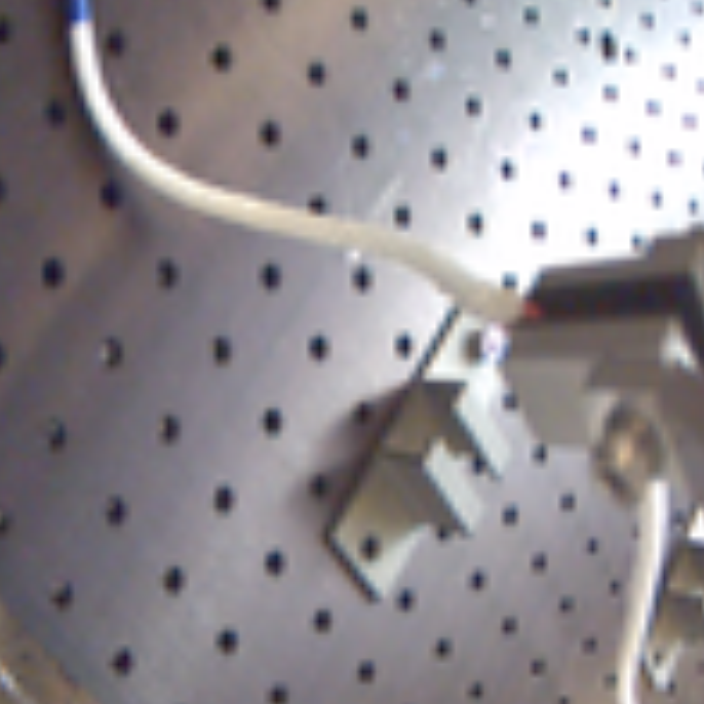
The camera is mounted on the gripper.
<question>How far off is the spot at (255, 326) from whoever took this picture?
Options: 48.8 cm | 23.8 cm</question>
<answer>23.8 cm</answer>
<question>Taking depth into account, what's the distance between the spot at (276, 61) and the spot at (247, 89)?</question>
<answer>1.3 cm</answer>
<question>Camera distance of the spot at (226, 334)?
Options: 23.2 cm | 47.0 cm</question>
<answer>23.2 cm</answer>
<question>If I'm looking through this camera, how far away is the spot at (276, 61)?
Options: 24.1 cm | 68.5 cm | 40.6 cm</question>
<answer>24.1 cm</answer>
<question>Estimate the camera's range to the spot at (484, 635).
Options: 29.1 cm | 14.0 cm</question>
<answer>29.1 cm</answer>
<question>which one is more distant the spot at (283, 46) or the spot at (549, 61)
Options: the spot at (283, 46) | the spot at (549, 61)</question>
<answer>the spot at (549, 61)</answer>
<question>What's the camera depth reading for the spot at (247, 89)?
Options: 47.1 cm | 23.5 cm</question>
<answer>23.5 cm</answer>
